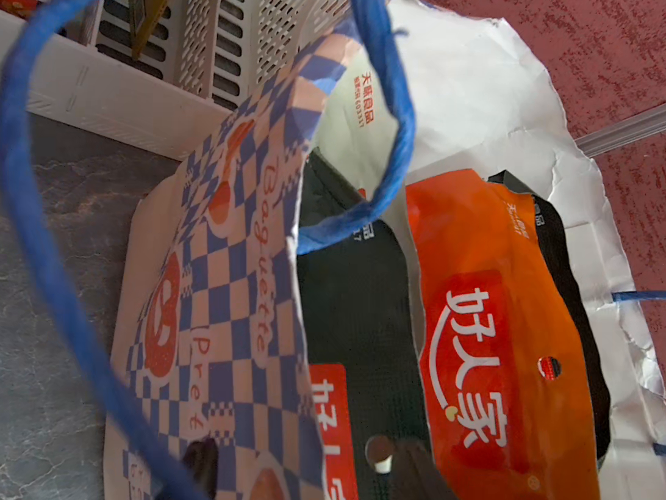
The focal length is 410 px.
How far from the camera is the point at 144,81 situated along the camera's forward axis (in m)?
0.262

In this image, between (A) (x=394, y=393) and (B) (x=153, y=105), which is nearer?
(A) (x=394, y=393)

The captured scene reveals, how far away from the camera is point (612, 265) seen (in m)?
0.256

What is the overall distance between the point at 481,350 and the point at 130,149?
11.78 inches

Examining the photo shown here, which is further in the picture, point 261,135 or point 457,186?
point 457,186

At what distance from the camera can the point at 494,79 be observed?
8.18 inches

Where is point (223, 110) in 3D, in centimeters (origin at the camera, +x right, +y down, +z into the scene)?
(-8.2, -9.7, 29.5)

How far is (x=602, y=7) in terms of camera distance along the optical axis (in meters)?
0.554

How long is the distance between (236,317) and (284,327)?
0.099ft

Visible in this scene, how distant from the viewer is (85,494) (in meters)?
0.267

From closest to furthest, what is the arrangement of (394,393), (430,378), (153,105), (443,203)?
(394,393) < (430,378) < (443,203) < (153,105)

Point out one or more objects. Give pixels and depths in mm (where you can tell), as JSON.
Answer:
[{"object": "black packet", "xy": [358, 306], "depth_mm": 129}, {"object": "orange packet", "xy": [504, 370], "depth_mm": 193}, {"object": "cream packet", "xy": [348, 109]}]

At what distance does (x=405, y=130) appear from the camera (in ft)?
0.261

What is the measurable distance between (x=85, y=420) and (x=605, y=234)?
0.350m

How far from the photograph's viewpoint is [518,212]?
221mm

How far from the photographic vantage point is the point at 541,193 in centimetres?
24.1

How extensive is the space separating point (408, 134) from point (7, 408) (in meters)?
0.297

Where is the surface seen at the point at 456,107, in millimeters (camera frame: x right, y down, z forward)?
(64, -71, 217)
